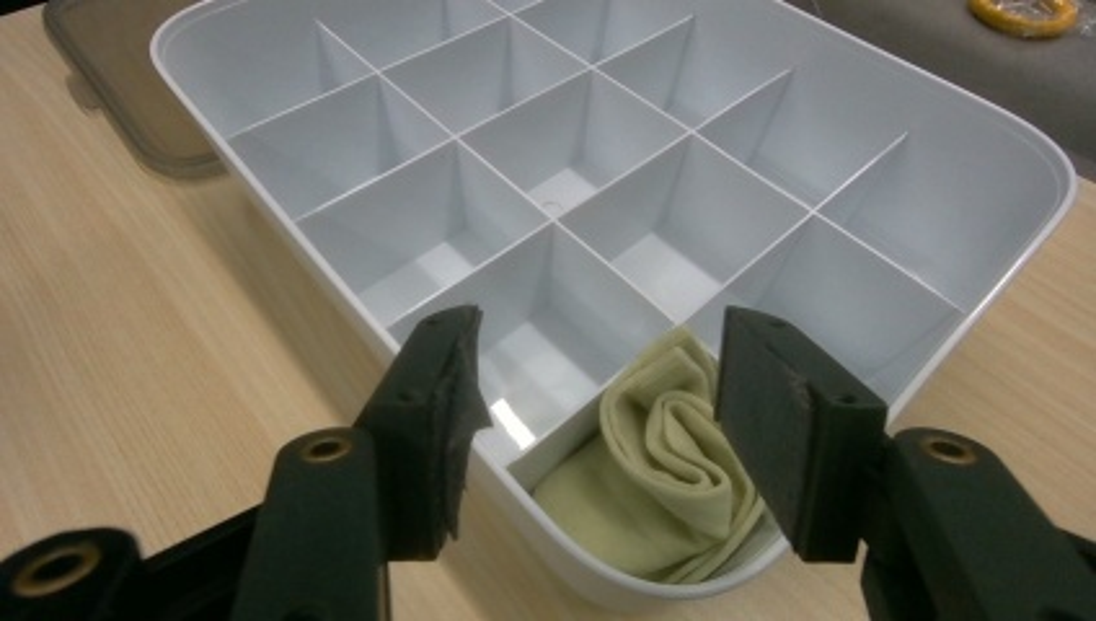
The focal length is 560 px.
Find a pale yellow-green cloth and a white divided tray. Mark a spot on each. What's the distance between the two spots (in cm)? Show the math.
Pale yellow-green cloth: at (650, 498), depth ≈ 16.6 cm
White divided tray: at (513, 148), depth ≈ 26.4 cm
Offset across the image ≈ 13.9 cm
Depth offset = 26.4 - 16.6 = 9.8 cm
Total distance = √(offset across the image² + depth offset²) = √(13.9² + 9.8²) = 17.0 cm
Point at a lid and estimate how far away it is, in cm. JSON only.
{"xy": [102, 32], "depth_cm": 36.5}
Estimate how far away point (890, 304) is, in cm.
20.8
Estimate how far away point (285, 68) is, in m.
0.285
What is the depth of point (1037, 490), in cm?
21.5
